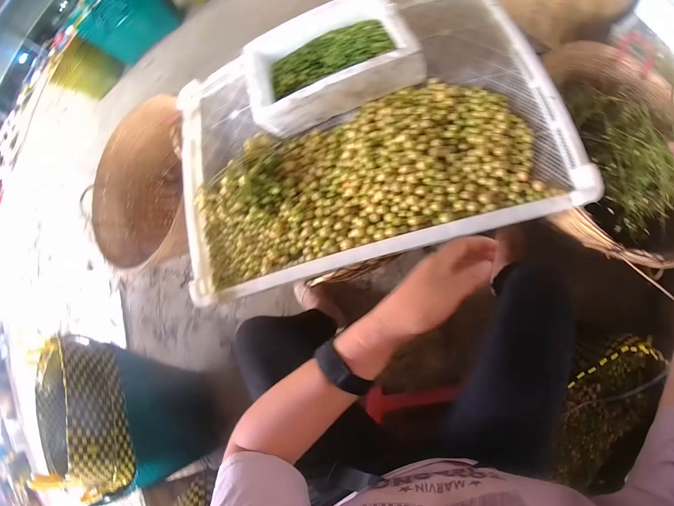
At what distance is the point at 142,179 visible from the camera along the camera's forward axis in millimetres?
1169

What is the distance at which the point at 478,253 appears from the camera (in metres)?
0.315

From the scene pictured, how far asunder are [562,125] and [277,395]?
23.77 inches

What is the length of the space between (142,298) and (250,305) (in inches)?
33.11

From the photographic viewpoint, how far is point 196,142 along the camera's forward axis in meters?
0.714

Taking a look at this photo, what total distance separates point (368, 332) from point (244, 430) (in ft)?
0.590

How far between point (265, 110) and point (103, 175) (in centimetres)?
96.6

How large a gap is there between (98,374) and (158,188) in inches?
34.71

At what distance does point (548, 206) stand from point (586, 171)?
10.2 centimetres

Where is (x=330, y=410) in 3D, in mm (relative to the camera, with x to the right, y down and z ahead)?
(-9, 165, 299)

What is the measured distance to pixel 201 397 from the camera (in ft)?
3.993

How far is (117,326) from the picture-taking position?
5.102ft

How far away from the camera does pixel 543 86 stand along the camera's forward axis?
0.427 m

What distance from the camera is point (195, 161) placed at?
705 millimetres

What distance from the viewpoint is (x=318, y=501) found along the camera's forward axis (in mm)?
341

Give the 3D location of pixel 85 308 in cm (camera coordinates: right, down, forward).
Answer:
(-192.8, 36.3, 175.5)

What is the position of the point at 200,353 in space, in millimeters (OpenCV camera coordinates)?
(-616, 430, 1241)

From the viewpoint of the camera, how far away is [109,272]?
1.647 metres
